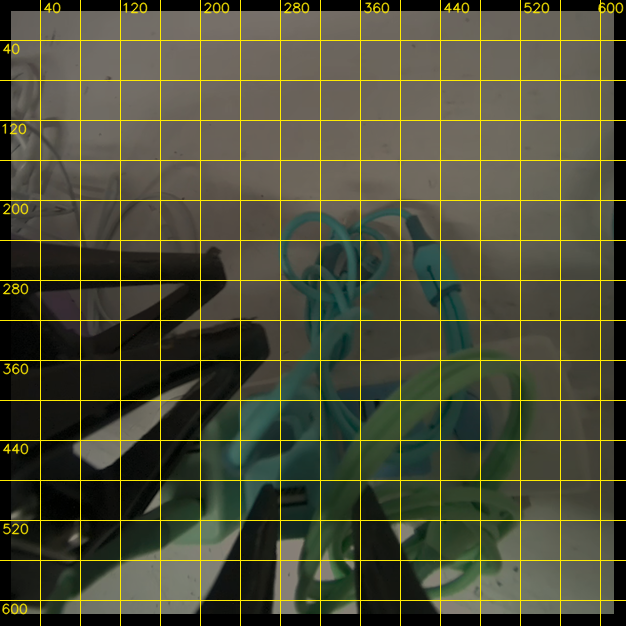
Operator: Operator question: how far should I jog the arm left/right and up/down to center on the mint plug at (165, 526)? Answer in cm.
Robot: 4.4 cm to the left / 1.3 cm down
